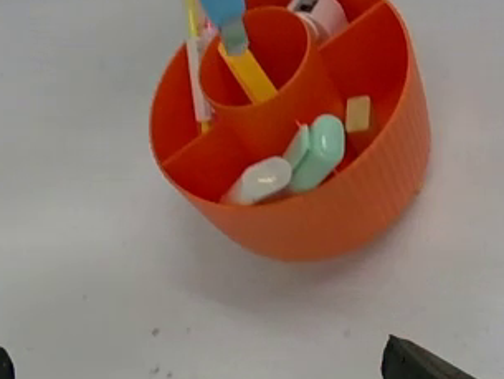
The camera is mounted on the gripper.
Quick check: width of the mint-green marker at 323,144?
21 millimeters

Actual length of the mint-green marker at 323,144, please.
35 millimeters

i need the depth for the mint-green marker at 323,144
280 millimeters

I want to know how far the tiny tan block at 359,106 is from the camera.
359 millimeters

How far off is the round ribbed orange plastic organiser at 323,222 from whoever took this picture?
334 millimeters

